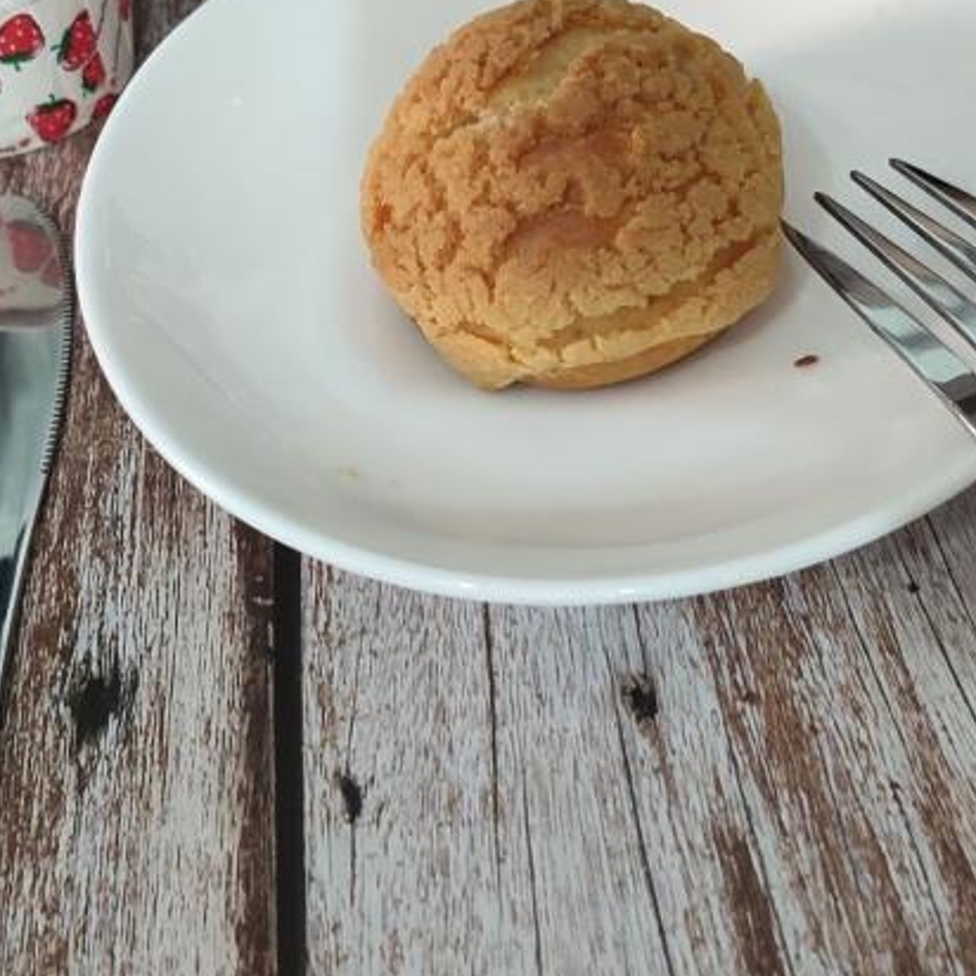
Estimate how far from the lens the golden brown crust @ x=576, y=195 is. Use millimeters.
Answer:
371 mm
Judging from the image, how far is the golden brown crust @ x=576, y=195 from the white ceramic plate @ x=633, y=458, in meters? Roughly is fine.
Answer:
0.04 m
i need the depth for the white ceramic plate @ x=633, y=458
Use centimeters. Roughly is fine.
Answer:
36 cm
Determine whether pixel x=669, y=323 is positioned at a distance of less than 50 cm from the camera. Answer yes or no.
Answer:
yes
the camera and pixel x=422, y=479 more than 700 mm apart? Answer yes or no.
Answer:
no
